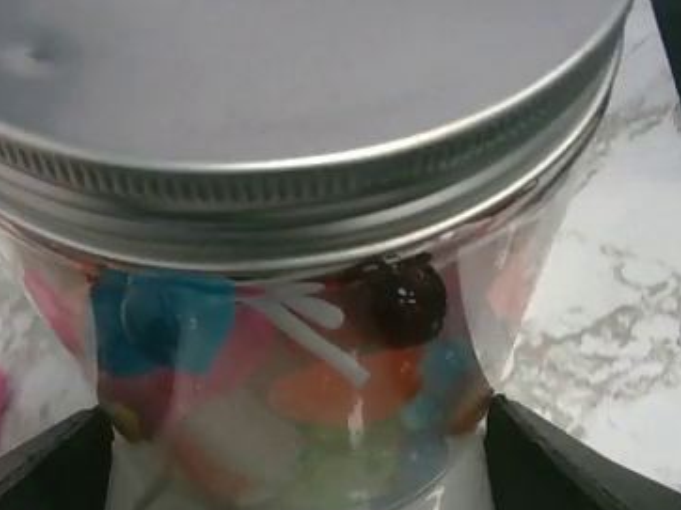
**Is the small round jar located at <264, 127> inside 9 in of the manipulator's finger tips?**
Yes

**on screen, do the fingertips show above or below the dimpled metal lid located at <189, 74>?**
Below

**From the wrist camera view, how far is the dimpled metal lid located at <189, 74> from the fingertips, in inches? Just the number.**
3.8

